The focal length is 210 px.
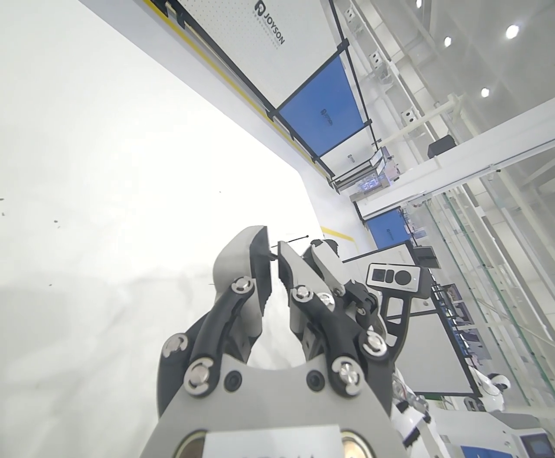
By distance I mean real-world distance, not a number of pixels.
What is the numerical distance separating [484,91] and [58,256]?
4982mm

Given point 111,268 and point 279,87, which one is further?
point 279,87

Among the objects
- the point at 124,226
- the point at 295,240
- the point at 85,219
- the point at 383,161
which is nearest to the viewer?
the point at 85,219

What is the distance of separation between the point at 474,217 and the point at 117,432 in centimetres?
515.9

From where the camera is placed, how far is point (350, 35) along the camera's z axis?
342.4 cm

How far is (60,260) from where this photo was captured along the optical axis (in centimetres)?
14.7

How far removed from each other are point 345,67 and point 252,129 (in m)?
1.185

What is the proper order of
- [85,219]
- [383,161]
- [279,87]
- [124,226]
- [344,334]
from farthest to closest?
[383,161], [279,87], [124,226], [85,219], [344,334]

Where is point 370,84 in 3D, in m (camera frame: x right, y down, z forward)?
(1.831, -2.998, 3.674)

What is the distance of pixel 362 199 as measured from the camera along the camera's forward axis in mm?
3898

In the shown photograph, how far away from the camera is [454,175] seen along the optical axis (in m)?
2.873

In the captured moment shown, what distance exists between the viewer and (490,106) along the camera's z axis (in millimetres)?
2909

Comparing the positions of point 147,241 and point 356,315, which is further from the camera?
point 147,241

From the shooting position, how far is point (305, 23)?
1644mm

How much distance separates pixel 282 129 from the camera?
2.601m

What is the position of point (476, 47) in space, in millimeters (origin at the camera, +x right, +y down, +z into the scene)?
(2968, -2866, 2679)

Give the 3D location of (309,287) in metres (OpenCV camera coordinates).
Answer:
(0.017, 0.022, 0.093)

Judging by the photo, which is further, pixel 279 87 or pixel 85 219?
pixel 279 87

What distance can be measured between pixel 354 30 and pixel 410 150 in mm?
2354

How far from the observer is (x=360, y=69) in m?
3.559

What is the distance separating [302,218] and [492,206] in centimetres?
481.4

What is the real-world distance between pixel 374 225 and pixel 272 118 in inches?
105.29

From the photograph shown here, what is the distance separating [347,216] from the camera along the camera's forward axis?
3542mm
